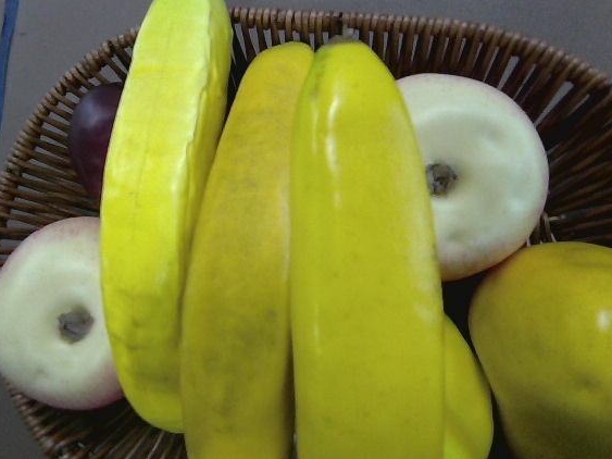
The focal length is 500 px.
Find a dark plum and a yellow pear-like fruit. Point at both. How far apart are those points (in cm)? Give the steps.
Dark plum: pixel (95, 110), depth ~ 22.1 cm
Yellow pear-like fruit: pixel (545, 319), depth ~ 15.6 cm
Offset in the image plane ~ 18.0 cm
Depth offset = 22.1 - 15.6 = 6.5 cm
Distance = sqrt(offset in the image plane**2 + depth offset**2) = sqrt(18.0**2 + 6.5**2) = 19.1 cm
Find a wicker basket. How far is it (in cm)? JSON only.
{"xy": [571, 101], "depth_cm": 19.5}
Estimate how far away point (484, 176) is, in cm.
16.2
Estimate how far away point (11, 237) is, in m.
0.252
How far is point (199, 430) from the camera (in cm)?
15.7
